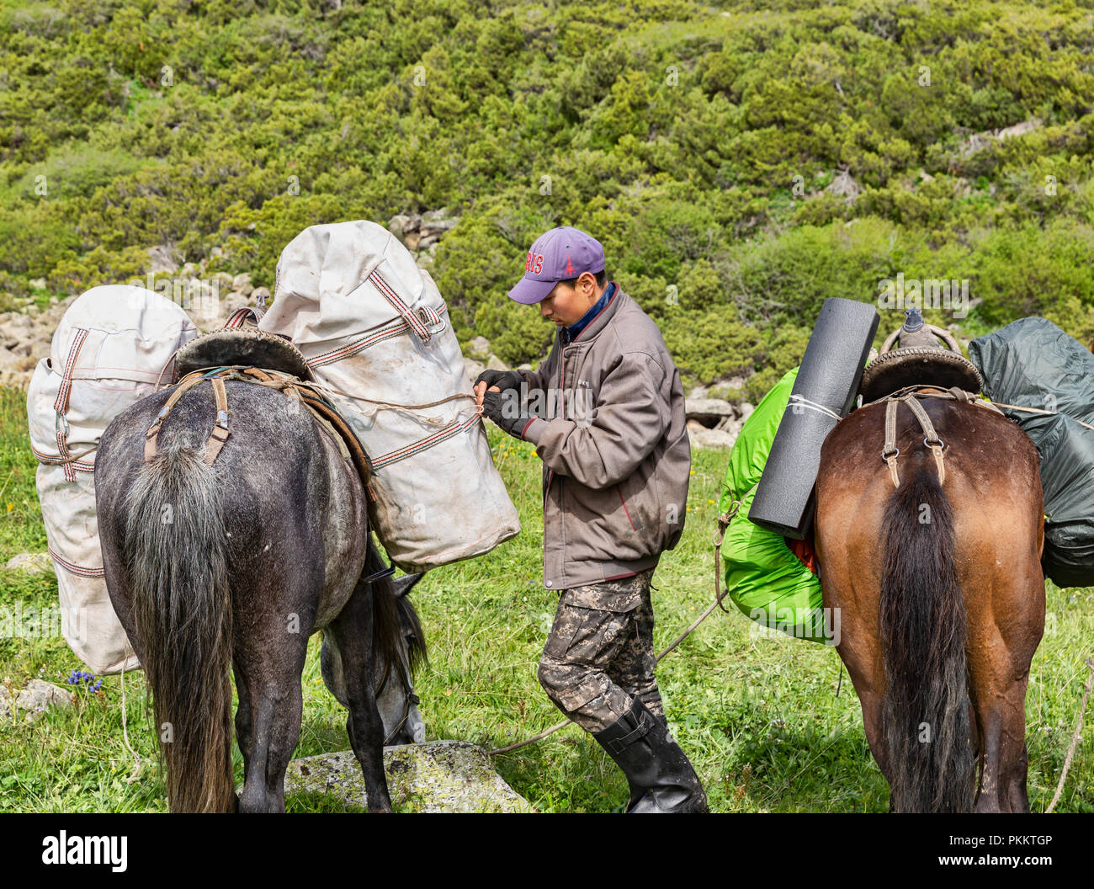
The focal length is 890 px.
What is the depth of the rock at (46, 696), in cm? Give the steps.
Edge pixels: (15, 698), (71, 698)
Physical size ≈ 27.9 cm
Size in the image = 71 - 15 = 56 px
Distance = focal length * physical size / size in the image = 890 * 27.9 / 56 = 443.4 cm
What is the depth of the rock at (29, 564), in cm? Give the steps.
Edge pixels: (5, 564), (52, 563)
Physical size ≈ 32.5 cm
Size in the image = sqrt((52 - 5)^2 + (564 - 563)^2) = 47 px
Distance = focal length * physical size / size in the image = 890 * 32.5 / 47 = 615.4 cm
